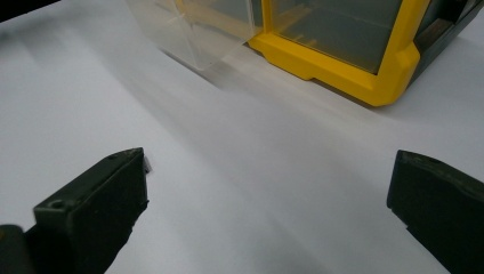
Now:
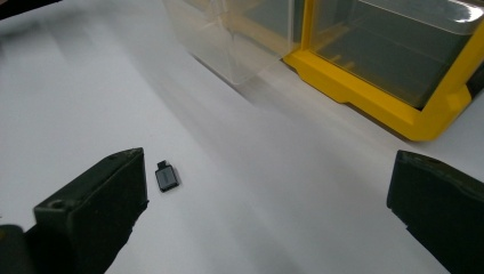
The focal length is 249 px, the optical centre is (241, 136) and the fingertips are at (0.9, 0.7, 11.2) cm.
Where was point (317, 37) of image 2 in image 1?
[279, 18]
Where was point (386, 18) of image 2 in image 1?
out of view
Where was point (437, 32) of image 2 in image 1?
[384, 1]
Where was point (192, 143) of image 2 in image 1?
[166, 136]
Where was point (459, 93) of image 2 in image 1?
[406, 50]
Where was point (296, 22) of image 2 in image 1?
[255, 6]
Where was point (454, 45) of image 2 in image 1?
[395, 8]
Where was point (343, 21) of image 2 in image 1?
[303, 2]
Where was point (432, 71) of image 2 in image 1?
[382, 37]
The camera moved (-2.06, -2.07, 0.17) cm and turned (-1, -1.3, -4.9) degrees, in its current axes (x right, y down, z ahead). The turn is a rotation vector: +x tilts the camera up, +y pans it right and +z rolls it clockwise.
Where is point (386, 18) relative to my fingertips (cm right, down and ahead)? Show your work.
Match in image 1: out of view, so can't triangulate
Estimated depth ≈ 16.4 cm
Right of the camera = (x - centre x) * depth / focal length = (386 - 241) * 16.4 / 249 = 9.6 cm
Down from the camera = (y - centre y) * depth / focal length = (18 - 136) * 16.4 / 249 = -7.8 cm
Offset = (right, down, depth) - fingertips = (9.6, -7.8, 16.4) - (0.9, 0.7, 11.2) = (8.7, -8.5, 5.2) cm
Between the fingers? no
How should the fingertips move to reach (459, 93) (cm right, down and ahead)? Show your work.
Match in image 1: (406, 50)
Lens distortion: small
With the camera's turn undone = (406, 50) rotated by (1, 1.3, 4.9) degrees = (422, 59)
Disparity in x = 422 - 459 = -37 px
Pixels from centre = 422 - 241 = 181 px
Depth = (focal length * move right - pixels from centre * move ahead) / disparity = (249 * (-2.06) - 181 * 0.17) / (-37) = (-512.94 - 30.77) / (-37) = -543.71 / (-37) = 14.7 cm
Right of the camera = (x - centre x) * depth / focal length = (459 - 241) * 14.7 / 249 = 12.9 cm
Down from the camera = (y - centre y) * depth / focal length = (93 - 136) * 14.7 / 249 = -2.5 cm
Offset = (right, down, depth) - fingertips = (12.9, -2.5, 14.7) - (0.9, 0.7, 11.2) = (12.0, -3.2, 3.5) cm
Between the fingers? no
